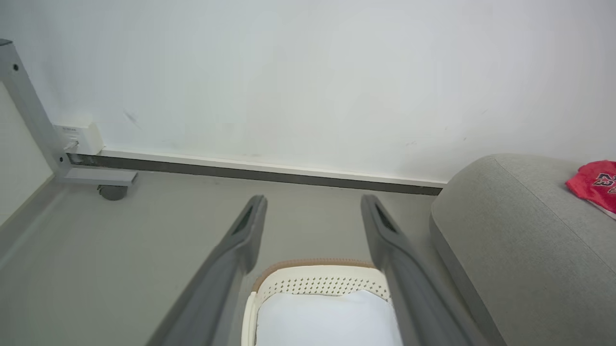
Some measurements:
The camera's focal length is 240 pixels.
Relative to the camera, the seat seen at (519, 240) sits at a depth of 43.7 cm.
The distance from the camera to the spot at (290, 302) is 47.2 cm.
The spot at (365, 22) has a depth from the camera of 54.7 cm.
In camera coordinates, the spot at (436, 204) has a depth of 66.7 cm.
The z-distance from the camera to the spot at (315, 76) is 61.8 cm.
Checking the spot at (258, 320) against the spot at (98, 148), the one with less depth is the spot at (258, 320).
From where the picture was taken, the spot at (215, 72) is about 58.7 cm away.
